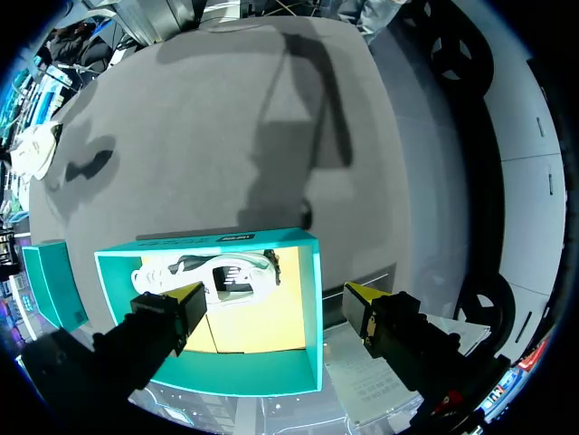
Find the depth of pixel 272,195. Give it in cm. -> 36 cm, roughly.
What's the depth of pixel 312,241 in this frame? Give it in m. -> About 0.23 m from the camera.
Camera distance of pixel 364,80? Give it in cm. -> I'd say 36 cm.
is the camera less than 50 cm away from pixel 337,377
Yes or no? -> Yes.
